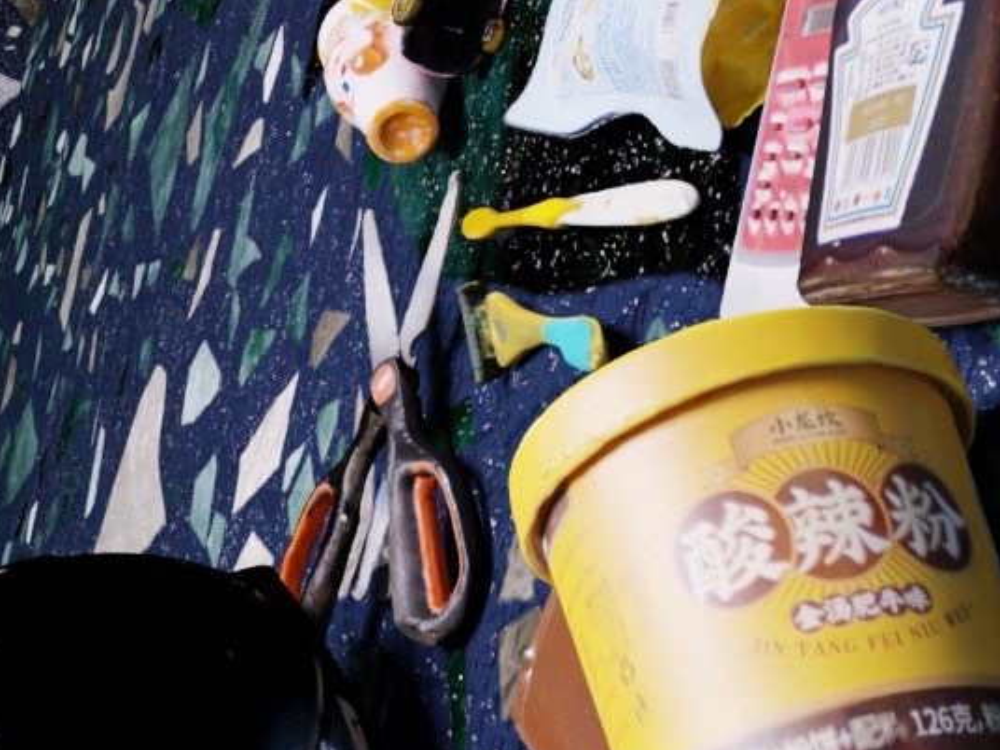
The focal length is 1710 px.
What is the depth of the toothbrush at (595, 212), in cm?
68.8
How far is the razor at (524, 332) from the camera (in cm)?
66.4
